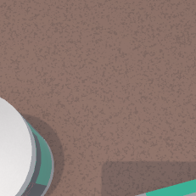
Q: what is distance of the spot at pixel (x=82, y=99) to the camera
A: 29.8 centimeters.
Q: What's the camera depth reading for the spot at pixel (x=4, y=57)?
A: 30.6 centimeters.
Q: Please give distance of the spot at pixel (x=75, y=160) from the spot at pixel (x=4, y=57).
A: 9.3 centimeters.
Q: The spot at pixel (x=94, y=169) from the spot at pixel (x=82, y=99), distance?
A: 5.2 centimeters.
